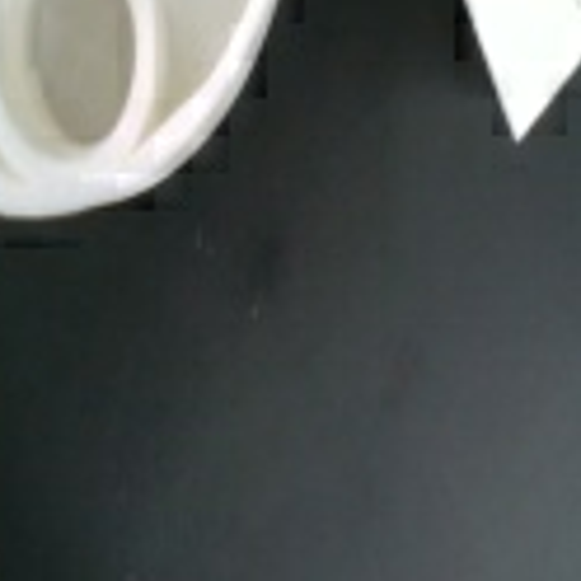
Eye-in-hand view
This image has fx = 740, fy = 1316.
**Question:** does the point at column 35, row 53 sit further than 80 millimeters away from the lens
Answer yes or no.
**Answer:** yes

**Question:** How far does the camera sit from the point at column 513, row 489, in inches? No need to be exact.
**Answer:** 7 inches

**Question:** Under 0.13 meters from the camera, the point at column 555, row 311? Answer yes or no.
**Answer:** no

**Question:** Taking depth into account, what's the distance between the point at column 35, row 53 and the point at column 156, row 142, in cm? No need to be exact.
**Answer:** 4 centimeters

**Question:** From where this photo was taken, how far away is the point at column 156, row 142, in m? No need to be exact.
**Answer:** 0.14 meters

